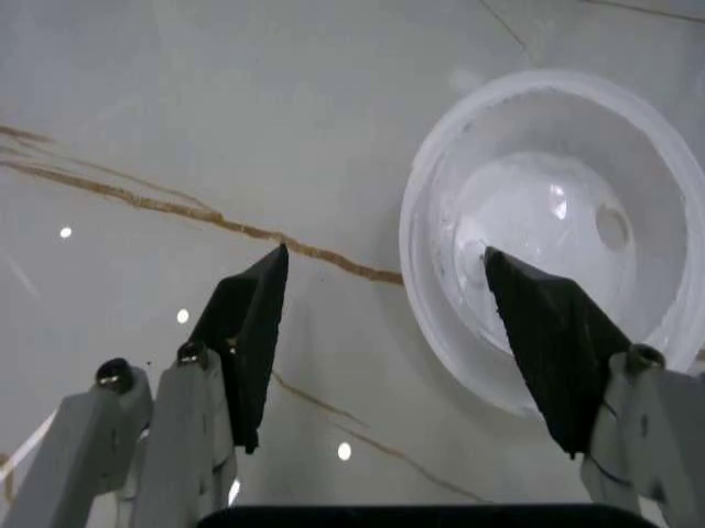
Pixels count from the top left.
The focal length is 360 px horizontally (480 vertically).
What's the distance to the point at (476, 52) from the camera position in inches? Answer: 9.7
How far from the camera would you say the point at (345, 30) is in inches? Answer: 10.2
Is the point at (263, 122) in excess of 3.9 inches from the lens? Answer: yes
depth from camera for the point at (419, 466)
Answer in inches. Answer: 4.2
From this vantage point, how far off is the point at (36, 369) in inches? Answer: 4.8
